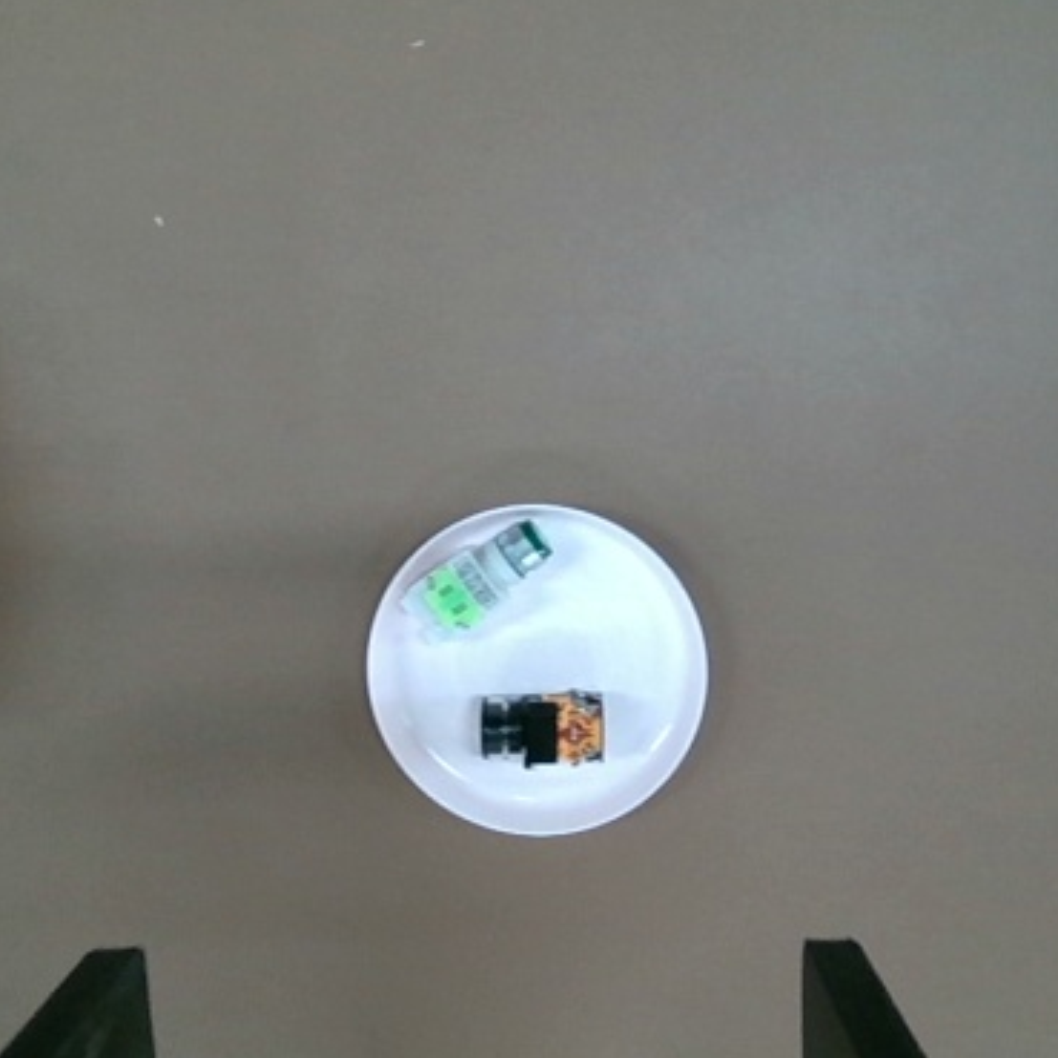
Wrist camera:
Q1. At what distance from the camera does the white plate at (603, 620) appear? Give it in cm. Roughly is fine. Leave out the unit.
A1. 61

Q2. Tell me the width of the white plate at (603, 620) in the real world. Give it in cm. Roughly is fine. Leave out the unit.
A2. 18

